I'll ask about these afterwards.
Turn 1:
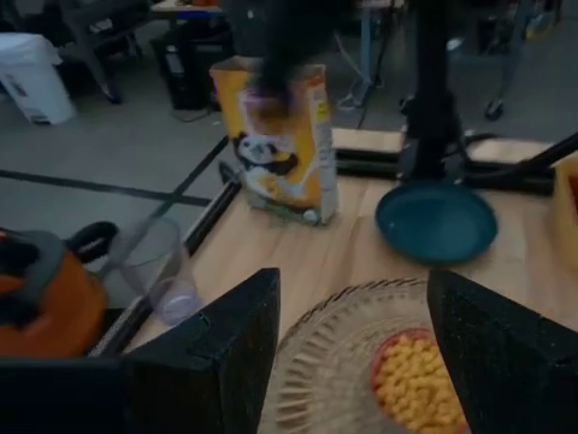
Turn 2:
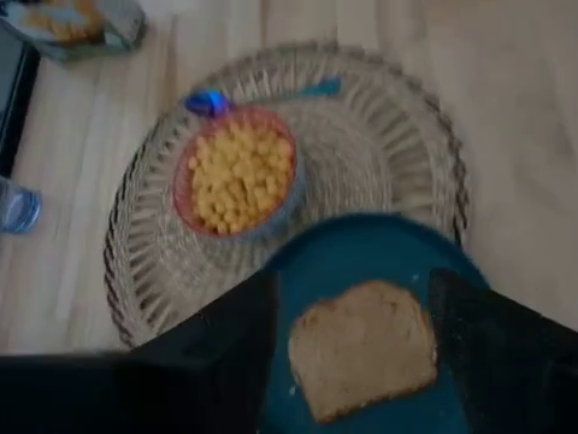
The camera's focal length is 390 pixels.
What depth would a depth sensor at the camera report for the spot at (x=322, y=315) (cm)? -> 31 cm
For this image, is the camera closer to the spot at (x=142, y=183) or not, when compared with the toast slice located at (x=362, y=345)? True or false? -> false
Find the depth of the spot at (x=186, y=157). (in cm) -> 37 cm
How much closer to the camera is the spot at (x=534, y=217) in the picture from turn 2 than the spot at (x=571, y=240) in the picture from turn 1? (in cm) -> 23 cm
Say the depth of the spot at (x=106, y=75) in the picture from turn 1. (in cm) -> 342 cm
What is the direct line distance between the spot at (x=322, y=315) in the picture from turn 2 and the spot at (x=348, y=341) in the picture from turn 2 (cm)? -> 3 cm
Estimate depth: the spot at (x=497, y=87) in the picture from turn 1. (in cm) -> 276 cm
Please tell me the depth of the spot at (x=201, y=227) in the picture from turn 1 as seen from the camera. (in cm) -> 71 cm
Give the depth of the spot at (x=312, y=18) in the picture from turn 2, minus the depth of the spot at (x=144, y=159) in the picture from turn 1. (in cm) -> -222 cm
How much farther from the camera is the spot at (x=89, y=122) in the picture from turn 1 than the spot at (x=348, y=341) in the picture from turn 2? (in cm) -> 292 cm
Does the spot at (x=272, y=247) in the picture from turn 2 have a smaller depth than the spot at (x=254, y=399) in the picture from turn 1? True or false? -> false
